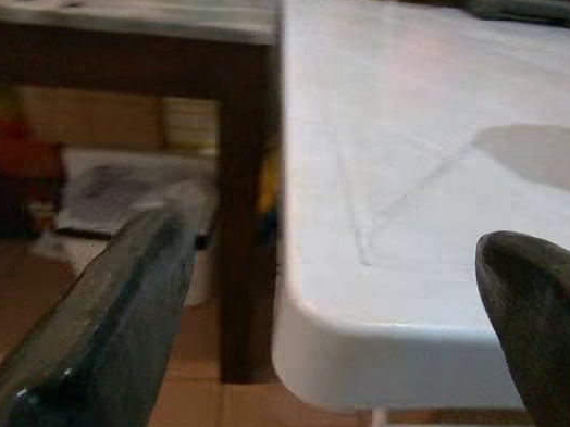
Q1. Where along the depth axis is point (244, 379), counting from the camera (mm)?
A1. approximately 924 millimetres

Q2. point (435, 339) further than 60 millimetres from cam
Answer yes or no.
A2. yes

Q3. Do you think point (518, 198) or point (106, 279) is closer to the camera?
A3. point (106, 279)

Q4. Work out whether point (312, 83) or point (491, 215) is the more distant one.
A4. point (312, 83)

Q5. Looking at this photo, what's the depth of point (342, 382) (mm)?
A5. approximately 152 millimetres

